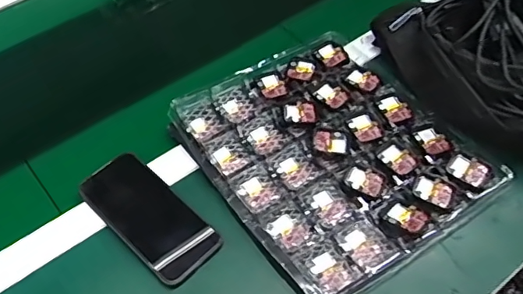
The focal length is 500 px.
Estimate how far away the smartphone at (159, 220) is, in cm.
53.3
